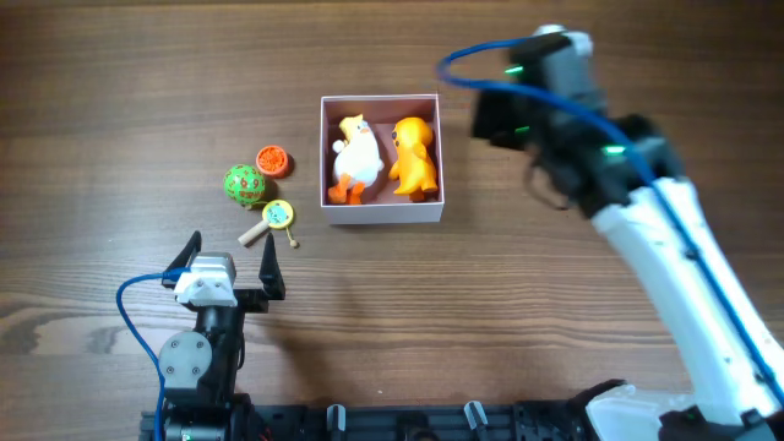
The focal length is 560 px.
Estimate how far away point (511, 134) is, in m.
0.61
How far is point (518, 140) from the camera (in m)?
0.62
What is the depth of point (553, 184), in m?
0.48
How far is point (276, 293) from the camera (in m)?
0.72
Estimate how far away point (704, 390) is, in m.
0.42
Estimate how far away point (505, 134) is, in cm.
61.3
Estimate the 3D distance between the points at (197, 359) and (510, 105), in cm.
42.6
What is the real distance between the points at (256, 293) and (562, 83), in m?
0.43
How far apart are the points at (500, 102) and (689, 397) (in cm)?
34.4
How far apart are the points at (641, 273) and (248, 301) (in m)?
0.45
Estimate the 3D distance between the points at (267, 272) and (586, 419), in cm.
43.3
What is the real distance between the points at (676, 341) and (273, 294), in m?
0.47
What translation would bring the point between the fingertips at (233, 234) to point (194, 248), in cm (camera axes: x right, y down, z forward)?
-5.2, 1.8, -0.2
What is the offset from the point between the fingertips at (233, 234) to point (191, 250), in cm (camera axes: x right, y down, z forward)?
-5.0, 2.0, -1.7
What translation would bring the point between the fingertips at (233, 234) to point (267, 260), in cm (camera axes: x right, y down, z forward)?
5.5, 3.2, -4.2
